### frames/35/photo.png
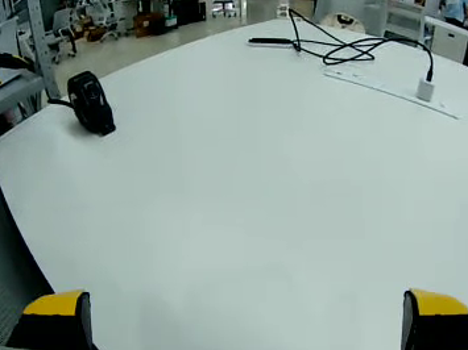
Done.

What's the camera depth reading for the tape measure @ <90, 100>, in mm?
373 millimetres
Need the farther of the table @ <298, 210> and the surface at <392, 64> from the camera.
the surface at <392, 64>
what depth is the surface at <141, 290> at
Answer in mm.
208 millimetres
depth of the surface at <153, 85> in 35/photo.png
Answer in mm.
527 millimetres
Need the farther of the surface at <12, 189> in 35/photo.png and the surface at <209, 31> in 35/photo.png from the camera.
the surface at <209, 31> in 35/photo.png
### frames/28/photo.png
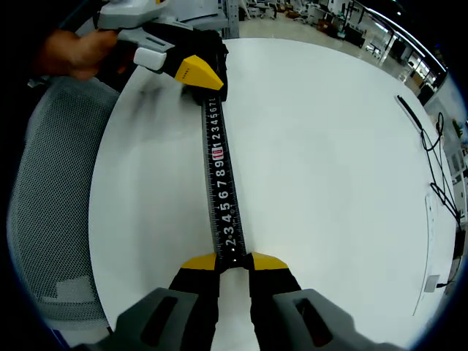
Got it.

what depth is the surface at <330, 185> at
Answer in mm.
143 millimetres
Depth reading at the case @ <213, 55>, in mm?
125 millimetres
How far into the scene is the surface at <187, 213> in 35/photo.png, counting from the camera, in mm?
271 millimetres
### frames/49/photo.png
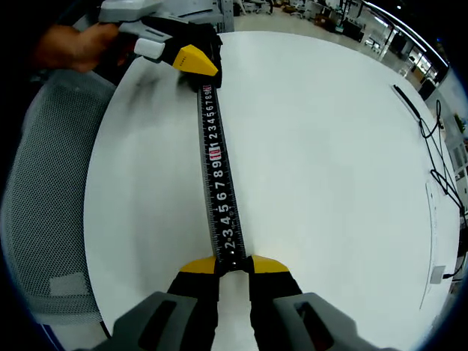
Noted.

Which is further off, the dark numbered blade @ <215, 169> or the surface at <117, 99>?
the surface at <117, 99>
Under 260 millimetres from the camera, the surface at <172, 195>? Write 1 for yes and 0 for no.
1
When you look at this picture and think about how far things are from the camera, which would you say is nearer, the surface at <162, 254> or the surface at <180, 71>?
the surface at <162, 254>
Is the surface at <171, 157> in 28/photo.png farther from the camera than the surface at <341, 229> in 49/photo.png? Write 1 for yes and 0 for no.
1
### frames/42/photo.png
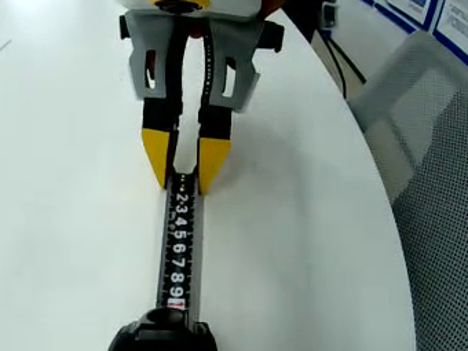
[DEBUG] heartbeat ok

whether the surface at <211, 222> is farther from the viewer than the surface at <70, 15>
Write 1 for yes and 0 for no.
0
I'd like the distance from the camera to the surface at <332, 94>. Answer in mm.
379 millimetres
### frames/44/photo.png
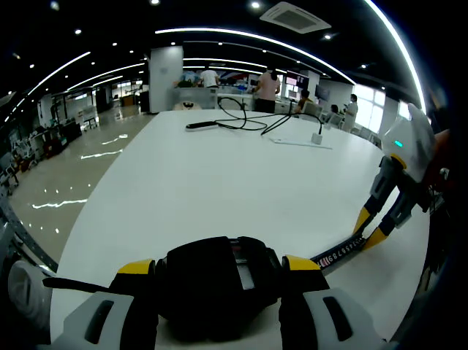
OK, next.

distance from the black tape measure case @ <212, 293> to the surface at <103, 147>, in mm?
3008 millimetres
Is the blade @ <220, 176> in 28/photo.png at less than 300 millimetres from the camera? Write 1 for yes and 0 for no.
1
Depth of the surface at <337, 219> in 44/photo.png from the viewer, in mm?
198 millimetres
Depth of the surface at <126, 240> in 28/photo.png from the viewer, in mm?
133 millimetres
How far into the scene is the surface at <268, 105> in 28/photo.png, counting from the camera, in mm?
178 millimetres
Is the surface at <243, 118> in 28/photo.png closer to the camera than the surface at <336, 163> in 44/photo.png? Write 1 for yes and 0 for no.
1
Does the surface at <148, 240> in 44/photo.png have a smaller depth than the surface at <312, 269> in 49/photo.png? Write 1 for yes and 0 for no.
0
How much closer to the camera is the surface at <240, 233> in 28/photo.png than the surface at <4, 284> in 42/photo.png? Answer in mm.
35 millimetres
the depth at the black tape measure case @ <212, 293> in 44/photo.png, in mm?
61 millimetres
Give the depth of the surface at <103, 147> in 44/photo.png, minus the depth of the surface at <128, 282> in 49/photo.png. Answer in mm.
1954 millimetres
